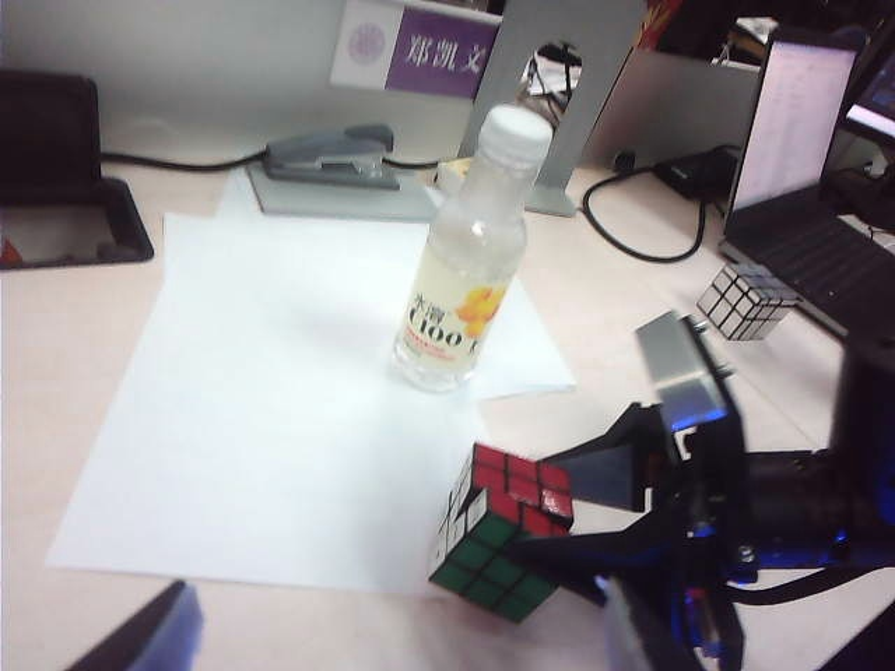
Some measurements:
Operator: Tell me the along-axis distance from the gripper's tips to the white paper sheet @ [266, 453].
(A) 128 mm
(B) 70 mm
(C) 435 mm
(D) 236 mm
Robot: D
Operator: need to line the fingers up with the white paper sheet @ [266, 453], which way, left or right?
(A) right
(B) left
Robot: B
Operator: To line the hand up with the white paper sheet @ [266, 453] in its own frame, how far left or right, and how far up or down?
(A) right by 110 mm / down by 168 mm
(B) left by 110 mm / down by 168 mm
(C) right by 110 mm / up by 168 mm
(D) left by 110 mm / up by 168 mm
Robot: B
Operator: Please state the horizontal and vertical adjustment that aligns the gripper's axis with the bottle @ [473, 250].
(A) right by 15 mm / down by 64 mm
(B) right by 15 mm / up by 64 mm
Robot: A
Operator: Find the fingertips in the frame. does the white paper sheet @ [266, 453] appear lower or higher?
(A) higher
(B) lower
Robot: A
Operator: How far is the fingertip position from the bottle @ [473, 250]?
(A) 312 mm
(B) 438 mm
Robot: A
